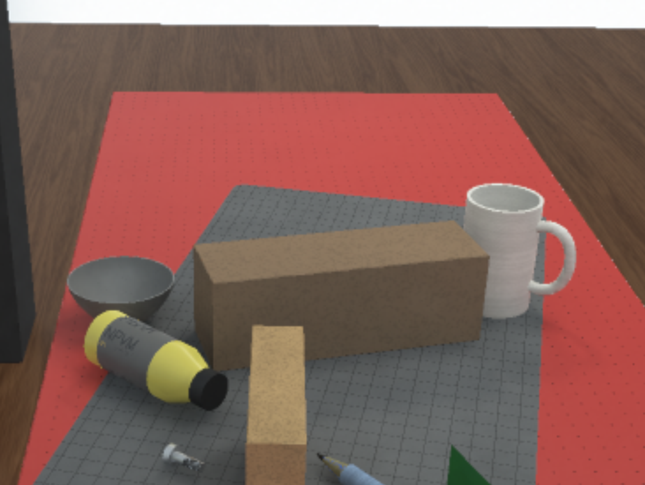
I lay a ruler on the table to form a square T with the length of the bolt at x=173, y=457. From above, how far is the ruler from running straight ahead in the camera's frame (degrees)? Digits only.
31
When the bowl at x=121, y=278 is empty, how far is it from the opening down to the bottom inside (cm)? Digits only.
3.8
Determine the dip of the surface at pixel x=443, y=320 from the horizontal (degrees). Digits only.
90
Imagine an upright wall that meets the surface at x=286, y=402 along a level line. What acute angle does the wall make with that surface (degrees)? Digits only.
90
